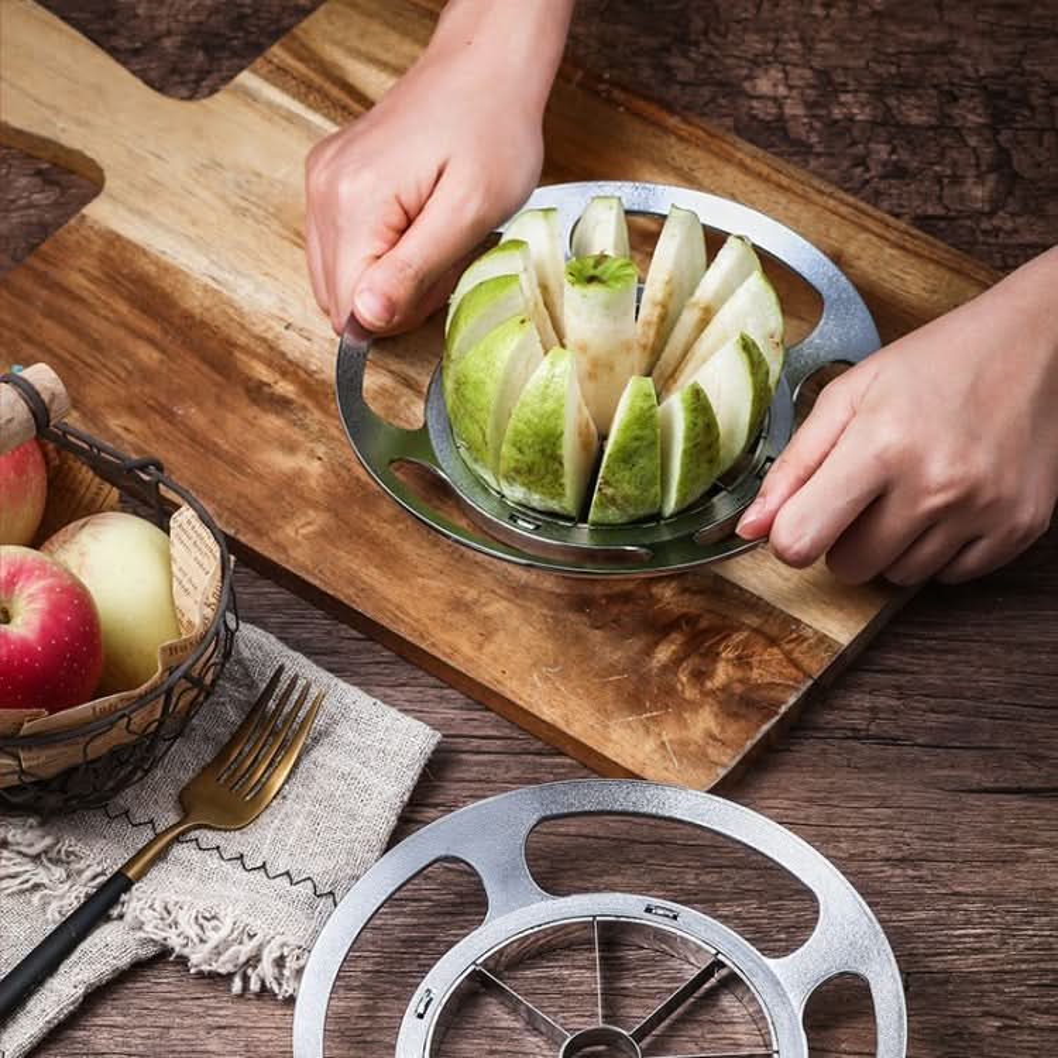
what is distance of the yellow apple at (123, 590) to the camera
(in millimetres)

About 916 millimetres from the camera.

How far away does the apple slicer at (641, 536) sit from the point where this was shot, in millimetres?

969 millimetres, roughly.

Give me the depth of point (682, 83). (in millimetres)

It's roughly 1201 millimetres from the lens.

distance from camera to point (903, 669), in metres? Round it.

Approximately 0.98 metres.

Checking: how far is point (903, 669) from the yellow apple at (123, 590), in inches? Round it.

I get 11 inches.

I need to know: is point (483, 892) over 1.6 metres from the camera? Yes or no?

No

